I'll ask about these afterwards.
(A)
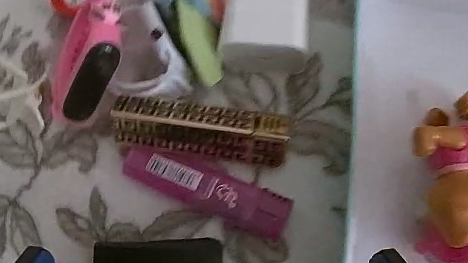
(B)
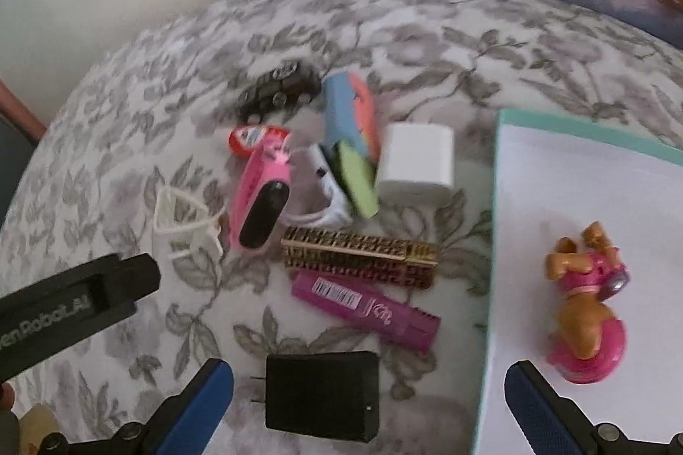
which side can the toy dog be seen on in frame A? right
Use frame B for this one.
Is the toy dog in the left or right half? right
